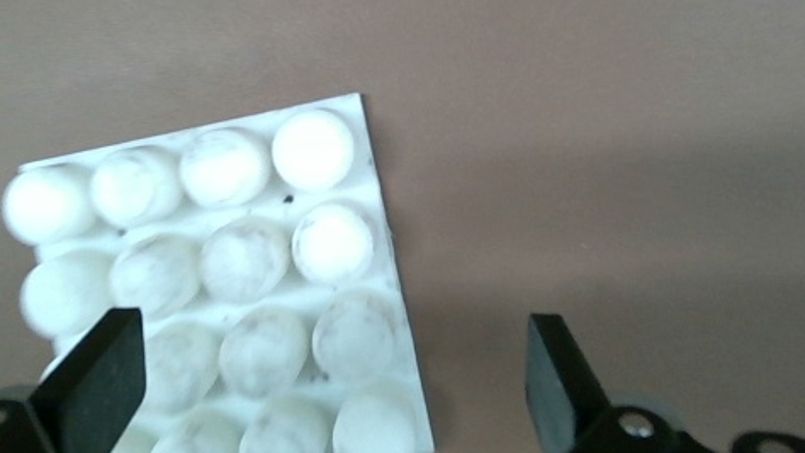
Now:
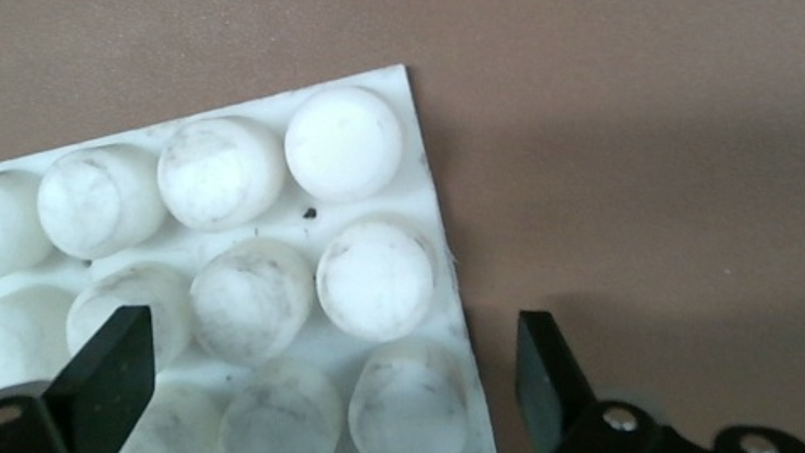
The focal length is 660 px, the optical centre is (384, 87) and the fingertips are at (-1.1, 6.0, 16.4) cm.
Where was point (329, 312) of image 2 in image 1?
[300, 267]
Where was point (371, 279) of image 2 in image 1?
[329, 244]
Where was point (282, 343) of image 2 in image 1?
[267, 288]
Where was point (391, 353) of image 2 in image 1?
[343, 297]
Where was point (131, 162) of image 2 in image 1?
[161, 158]
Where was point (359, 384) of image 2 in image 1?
[320, 318]
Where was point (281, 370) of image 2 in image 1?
[264, 309]
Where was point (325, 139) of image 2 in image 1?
[300, 146]
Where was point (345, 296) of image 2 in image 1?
[311, 255]
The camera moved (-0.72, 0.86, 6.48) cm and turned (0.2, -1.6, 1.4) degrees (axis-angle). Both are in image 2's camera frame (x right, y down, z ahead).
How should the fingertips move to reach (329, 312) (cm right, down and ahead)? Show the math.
In image 1: (300, 267)
Lens distortion: small
Corrected for the turn = (300, 267) rotated by (-0.2, 1.6, -1.4) degrees = (323, 271)
Disparity in y = 271 - 312 = -41 px
Pixels from centre = 271 - 87 = 184 px
Depth = (focal length * move down - pixels from centre * move ahead) / disparity = (660 * 0.86 - 184 * 6.48) / (-41) = (567.6 - 1192.32) / (-41) = -624.72 / (-41) = 15.2 cm
Right of the camera = (x - centre x) * depth / focal length = (329 - 384) * 15.2 / 660 = -1.3 cm
Down from the camera = (y - centre y) * depth / focal length = (312 - 87) * 15.2 / 660 = 5.2 cm
Offset = (right, down, depth) - fingertips = (-1.3, 5.2, 15.2) - (-1.1, 6.0, 16.4) = (-0.2, -0.8, -1.2) cm
Between the fingers? yes
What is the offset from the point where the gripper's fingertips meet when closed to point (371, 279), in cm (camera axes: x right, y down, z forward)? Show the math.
In image 1: (329, 244)
Lens distortion: small
Corrected for the turn = (329, 244) rotated by (-0.2, 1.6, -1.4) degrees = (351, 247)
Disparity in y = 247 - 279 = -32 px
Pixels from centre = 247 - 87 = 160 px
Depth = (focal length * move down - pixels from centre * move ahead) / disparity = (660 * 0.86 - 160 * 6.48) / (-32) = (567.6 - 1036.8) / (-32) = -469.2 / (-32) = 14.7 cm
Right of the camera = (x - centre x) * depth / focal length = (371 - 384) * 14.7 / 660 = -0.3 cm
Down from the camera = (y - centre y) * depth / focal length = (279 - 87) * 14.7 / 660 = 4.3 cm
Offset = (right, down, depth) - fingertips = (-0.3, 4.3, 14.7) - (-1.1, 6.0, 16.4) = (0.8, -1.7, -1.7) cm
Between the fingers? no
